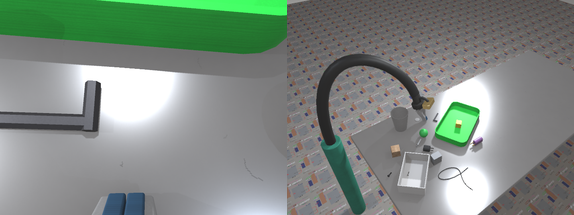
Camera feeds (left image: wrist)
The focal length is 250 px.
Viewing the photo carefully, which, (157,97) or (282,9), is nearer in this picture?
(282,9)

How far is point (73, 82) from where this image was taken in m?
0.121

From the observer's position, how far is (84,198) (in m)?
0.109

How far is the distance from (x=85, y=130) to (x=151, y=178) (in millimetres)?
37

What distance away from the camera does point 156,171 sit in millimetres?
112

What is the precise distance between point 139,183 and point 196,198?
0.026 metres

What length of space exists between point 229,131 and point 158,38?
5.6 centimetres

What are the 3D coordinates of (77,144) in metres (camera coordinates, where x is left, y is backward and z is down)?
(0.030, -0.114, 0.017)

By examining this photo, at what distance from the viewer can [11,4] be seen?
10.1 centimetres

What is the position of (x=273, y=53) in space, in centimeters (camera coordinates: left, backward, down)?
(-6.8, -12.9, -2.8)

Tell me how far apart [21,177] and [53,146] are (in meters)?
0.018

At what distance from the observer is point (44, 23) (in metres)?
0.113

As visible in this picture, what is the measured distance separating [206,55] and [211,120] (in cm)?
3.4

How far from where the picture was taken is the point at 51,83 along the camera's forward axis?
4.74 inches

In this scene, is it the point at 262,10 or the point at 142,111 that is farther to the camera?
the point at 142,111

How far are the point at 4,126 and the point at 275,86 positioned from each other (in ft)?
0.429

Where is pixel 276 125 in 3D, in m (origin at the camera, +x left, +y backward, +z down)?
(-0.065, -0.120, 0.009)

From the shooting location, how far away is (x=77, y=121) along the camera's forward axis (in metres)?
0.110

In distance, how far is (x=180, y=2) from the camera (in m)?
0.095

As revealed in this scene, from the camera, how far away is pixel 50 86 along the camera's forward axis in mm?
120
